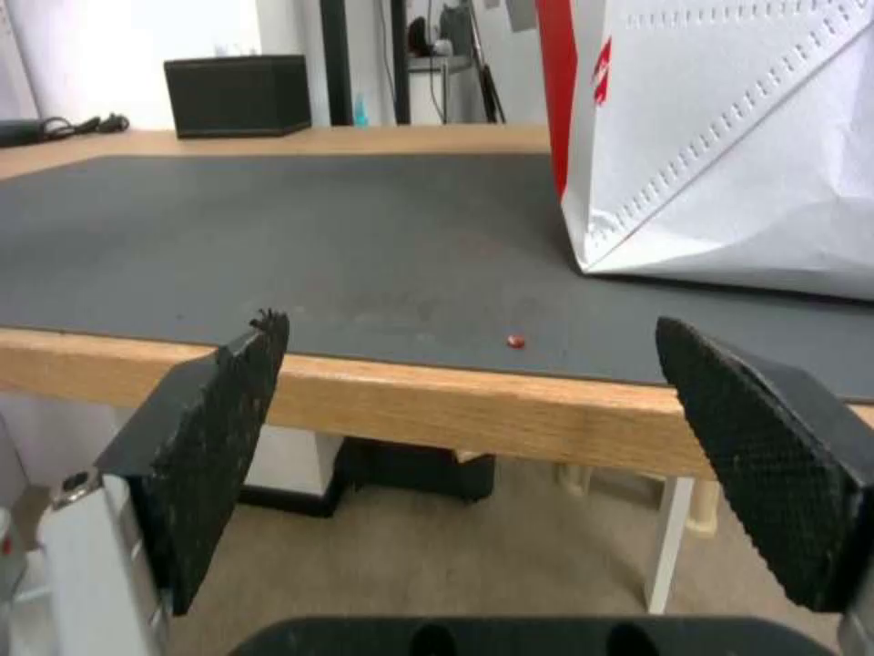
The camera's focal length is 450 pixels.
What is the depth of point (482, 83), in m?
2.746
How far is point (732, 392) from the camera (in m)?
0.096
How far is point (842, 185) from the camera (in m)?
0.207
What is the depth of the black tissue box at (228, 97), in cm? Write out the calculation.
Physical size ≈ 22.7 cm
Edges: (171, 100), (307, 93)
Apparent size = sqrt((307 - 171)^2 + (100 - 93)^2) = 136 px
Distance = focal length * physical size / apparent size = 450 * 22.7 / 136 = 75.1 cm
